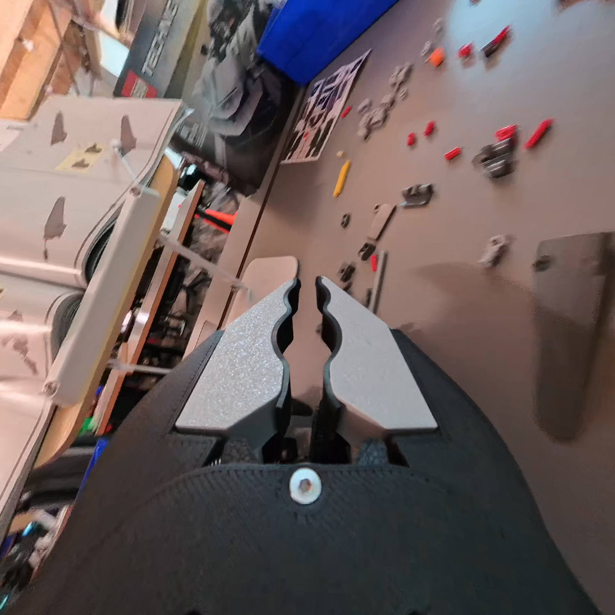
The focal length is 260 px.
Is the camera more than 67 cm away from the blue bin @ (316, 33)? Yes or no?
No.
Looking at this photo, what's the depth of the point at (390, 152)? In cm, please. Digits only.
25.0
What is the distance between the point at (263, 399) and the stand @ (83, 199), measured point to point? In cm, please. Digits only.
31.3
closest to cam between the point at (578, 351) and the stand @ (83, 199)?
point at (578, 351)
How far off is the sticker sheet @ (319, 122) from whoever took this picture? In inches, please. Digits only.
16.0
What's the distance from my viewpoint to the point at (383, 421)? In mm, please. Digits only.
64
